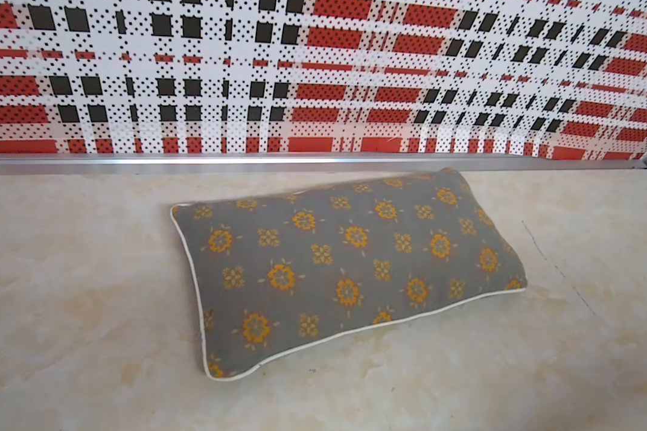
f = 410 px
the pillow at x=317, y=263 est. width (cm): 15.0
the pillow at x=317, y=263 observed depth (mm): 375
